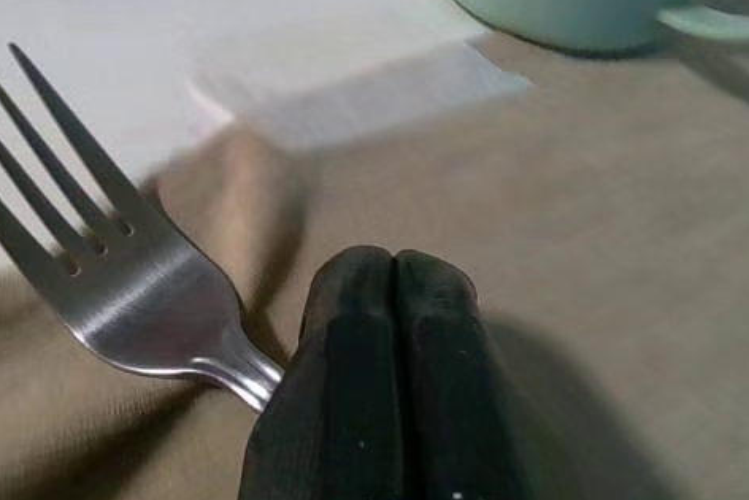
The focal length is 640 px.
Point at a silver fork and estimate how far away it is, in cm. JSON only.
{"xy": [145, 300], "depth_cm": 10.9}
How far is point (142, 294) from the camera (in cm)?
11.0
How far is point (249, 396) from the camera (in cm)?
10.1
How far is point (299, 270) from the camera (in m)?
0.12
